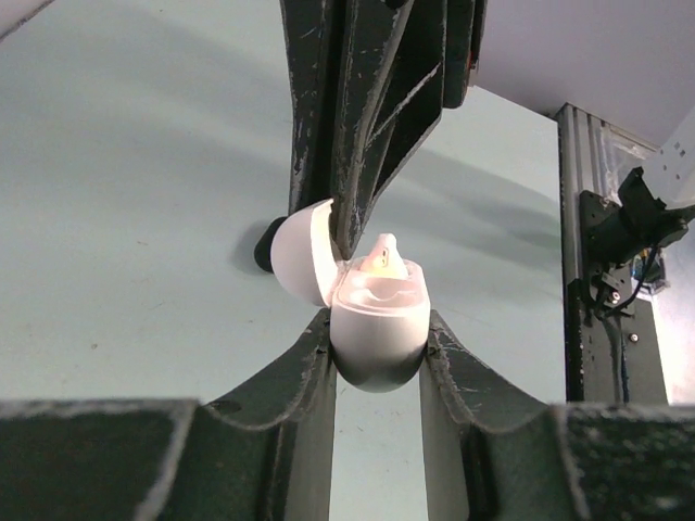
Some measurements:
- camera range to pixel [95, 162]: 490 mm
- pixel [95, 162] distance from pixel [299, 359]: 473 mm
- closer to camera (pixel [369, 497] vs pixel [299, 359]): Pixel [299, 359]
- 3D dist pixel [103, 314] to pixel [370, 47]: 368 mm
- pixel [370, 47] depth from viewpoint: 136 mm
- pixel [103, 314] observed depth: 415 mm
- depth to pixel [591, 165]: 721 mm
- pixel [307, 22] observed depth: 140 mm
